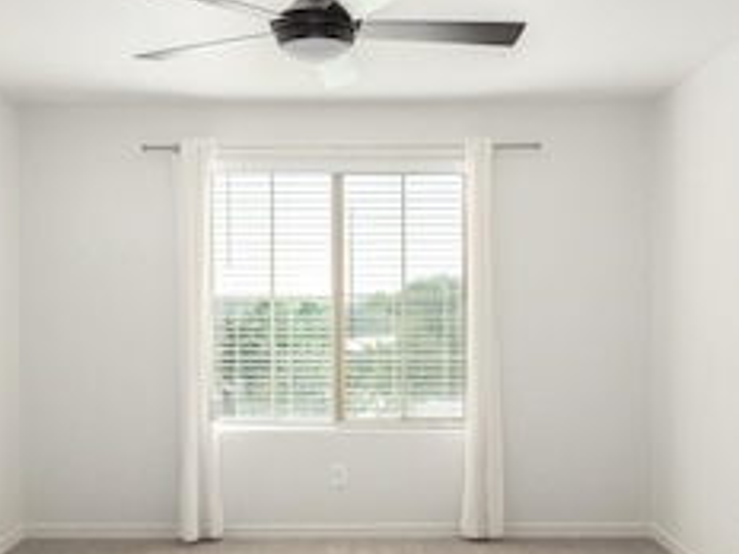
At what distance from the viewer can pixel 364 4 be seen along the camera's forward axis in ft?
9.92

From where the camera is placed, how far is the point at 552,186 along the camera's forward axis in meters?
5.59

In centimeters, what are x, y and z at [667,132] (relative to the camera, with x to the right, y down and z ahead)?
(160, -78, 536)

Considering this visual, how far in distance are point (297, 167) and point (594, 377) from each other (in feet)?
6.78

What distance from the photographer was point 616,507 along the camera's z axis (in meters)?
5.57

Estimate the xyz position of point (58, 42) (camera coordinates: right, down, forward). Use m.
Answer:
(-1.35, -1.01, 4.17)

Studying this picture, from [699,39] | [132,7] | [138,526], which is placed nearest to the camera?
[132,7]

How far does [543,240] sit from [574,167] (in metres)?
0.45

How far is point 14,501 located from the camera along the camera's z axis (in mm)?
5331

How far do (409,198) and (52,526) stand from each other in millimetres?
2791

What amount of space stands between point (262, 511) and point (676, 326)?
8.20 feet

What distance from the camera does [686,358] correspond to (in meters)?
5.08

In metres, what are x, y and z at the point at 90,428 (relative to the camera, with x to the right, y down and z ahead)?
(-1.61, 0.87, 5.49)

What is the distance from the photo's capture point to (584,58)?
4626mm

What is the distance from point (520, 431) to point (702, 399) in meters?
1.08

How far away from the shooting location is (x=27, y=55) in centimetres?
439

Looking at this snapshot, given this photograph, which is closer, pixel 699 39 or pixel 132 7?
pixel 132 7

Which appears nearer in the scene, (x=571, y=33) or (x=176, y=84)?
(x=571, y=33)

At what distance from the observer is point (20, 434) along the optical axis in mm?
5444

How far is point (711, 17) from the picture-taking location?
4.01m

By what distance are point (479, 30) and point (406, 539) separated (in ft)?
10.5

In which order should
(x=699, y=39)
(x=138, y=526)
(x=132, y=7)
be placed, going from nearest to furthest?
1. (x=132, y=7)
2. (x=699, y=39)
3. (x=138, y=526)
